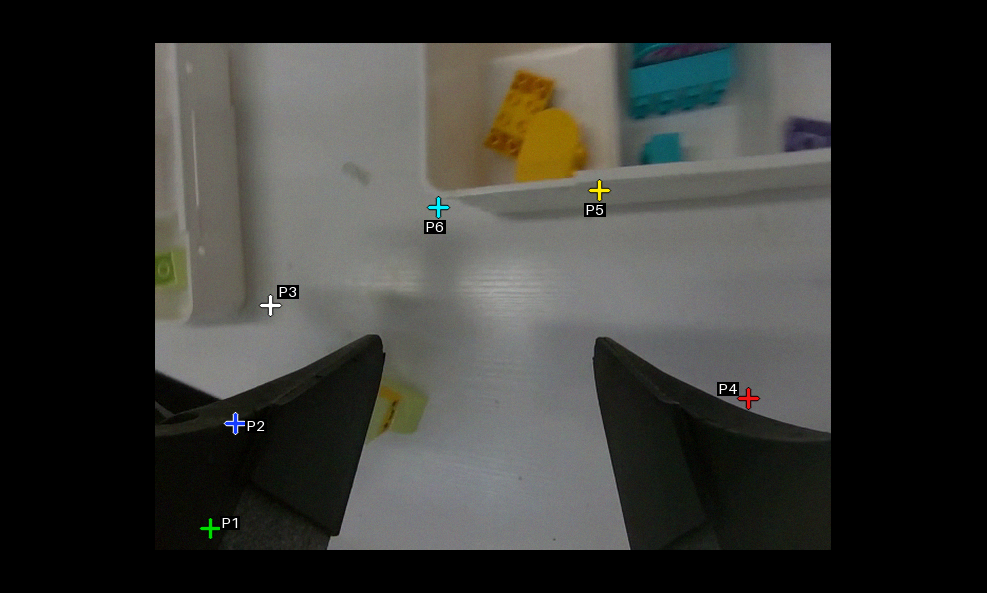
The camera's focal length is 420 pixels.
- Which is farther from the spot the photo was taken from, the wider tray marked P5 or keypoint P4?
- Keypoint P4.
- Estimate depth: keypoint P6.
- About 343 millimetres.
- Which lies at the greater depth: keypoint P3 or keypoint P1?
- Keypoint P3.
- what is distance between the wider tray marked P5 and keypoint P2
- About 223 millimetres.
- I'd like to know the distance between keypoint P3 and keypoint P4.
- About 401 millimetres.
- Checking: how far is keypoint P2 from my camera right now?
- About 73 millimetres.
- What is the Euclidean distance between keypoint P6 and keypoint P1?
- About 296 millimetres.
